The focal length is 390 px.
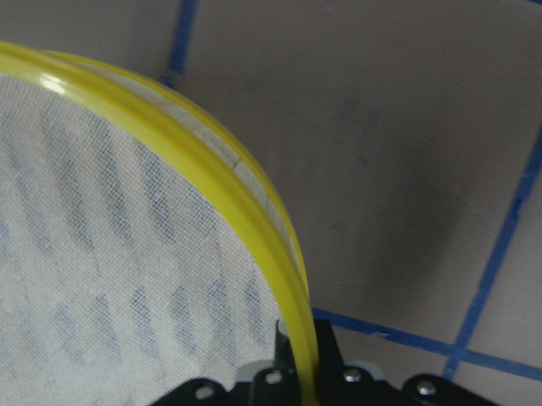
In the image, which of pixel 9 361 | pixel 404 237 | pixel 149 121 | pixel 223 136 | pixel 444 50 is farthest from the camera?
pixel 404 237

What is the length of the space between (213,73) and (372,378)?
0.662ft

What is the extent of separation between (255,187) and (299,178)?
0.145m

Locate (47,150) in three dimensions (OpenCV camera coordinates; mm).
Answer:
(-77, -18, 135)

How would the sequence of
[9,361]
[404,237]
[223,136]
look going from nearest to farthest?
[223,136], [9,361], [404,237]

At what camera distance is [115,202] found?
14.0 cm

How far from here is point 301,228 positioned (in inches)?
10.66

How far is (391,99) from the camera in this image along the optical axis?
0.825ft

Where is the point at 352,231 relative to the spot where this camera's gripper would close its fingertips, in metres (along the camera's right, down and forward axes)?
(0.043, -0.038, 0.110)

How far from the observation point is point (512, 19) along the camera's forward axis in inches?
9.43

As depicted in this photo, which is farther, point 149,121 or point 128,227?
point 128,227

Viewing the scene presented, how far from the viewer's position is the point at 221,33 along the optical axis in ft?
0.803

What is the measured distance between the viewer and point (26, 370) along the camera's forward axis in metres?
0.160

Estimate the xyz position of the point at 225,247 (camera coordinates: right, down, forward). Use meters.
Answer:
(-0.017, 0.016, 0.140)

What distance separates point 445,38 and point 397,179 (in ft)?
0.301

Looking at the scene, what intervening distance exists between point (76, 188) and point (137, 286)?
0.138 feet

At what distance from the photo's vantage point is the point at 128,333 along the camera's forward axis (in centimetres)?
15.3

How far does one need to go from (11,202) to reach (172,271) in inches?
2.47

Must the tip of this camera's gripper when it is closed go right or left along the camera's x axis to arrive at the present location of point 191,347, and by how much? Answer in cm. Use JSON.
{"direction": "left", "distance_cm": 4.3}

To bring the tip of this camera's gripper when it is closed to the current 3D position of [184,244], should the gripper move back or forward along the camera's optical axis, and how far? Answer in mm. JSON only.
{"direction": "back", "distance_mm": 18}

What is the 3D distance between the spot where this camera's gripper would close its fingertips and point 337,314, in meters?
0.130

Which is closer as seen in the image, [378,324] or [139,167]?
[139,167]

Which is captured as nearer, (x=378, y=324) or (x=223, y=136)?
(x=223, y=136)

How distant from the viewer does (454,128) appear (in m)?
0.255

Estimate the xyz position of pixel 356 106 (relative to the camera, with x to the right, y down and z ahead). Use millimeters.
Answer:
(53, -62, 253)

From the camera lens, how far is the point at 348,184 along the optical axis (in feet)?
0.865
